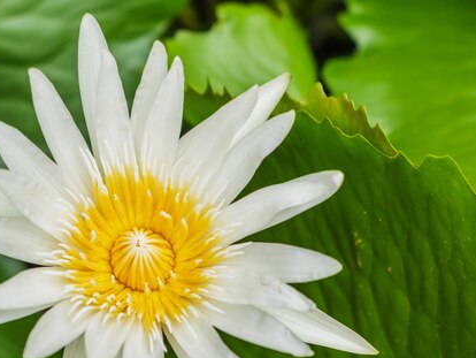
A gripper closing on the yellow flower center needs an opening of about 4 centimeters.
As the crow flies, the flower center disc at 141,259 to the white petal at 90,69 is 5 centimeters.
